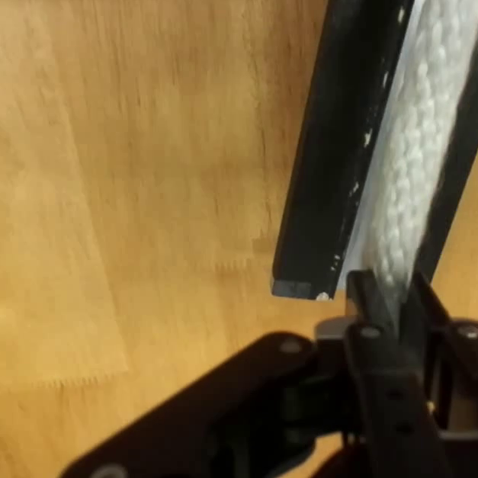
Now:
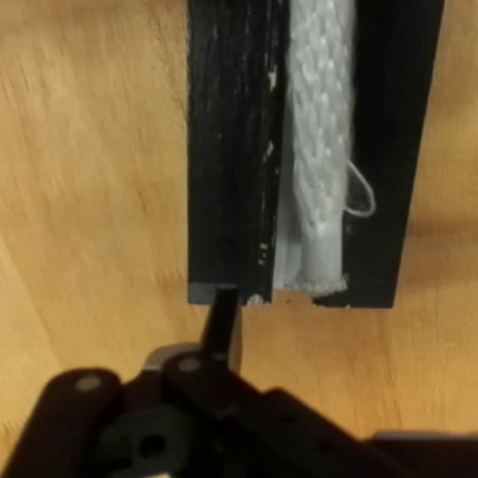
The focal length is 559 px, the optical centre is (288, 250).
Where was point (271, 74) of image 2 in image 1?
[367, 134]
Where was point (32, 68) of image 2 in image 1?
[146, 91]
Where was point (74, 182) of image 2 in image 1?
[162, 184]
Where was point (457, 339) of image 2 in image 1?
hidden
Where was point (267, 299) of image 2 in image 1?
[331, 296]
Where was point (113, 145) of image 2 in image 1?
[201, 158]
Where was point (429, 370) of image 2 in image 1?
hidden
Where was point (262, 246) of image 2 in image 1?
[336, 257]
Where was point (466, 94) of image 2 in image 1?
out of view
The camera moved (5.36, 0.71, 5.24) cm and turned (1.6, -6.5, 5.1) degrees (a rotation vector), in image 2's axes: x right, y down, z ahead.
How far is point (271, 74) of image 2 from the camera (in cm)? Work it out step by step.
In image 1: (367, 134)
Lens distortion: small
Corrected for the turn = (367, 134) rotated by (-1.6, 6.5, -5.1) degrees = (422, 138)
Parallax in x = 422 - 271 = 151 px
Pixels from centre = 422 - 288 = 134 px
Depth = (focal length · move right - pixels from centre · move ahead) / parallax = (559 · 5.36 - 134 · 5.24) / 151 = (2996.24 - 702.16) / 151 = 2294.08 / 151 = 15.2 cm
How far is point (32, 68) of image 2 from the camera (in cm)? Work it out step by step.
In image 1: (146, 91)
Lens distortion: small
Corrected for the turn = (146, 91) rotated by (-1.6, 6.5, -5.1) degrees = (200, 121)
Parallax in x = 200 - 32 = 168 px
Pixels from centre = 200 - 288 = -88 px
Depth = (focal length · move right - pixels from centre · move ahead) / parallax = (559 · 5.36 - (-88) · 5.24) / 168 = (2996.24 - (-461.12)) / 168 = 3457.36 / 168 = 20.6 cm
